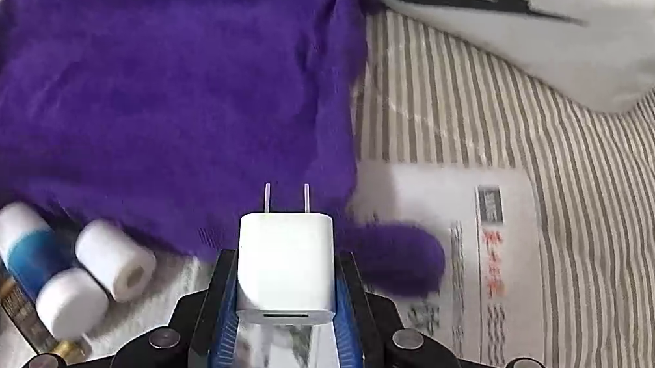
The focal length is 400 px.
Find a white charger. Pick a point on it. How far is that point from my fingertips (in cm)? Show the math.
Where the fingertips would meet: pixel (290, 271), depth ≈ 12.9 cm
White charger: pixel (287, 262), depth ≈ 10.2 cm
Ahead = object depth - fingertip depth = 10.2 - 12.9 = -2.7 cm
Right of the fingertips ≈ -0.1 cm
Down from the fingertips ≈ -1.0 cm
Total distance = √(ahead² + right² + down²) = √((-2.7)² + (-0.1)² + (-1.0)²) = 2.9 cm
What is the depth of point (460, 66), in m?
0.258
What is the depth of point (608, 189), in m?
0.199
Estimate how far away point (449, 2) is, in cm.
24.2
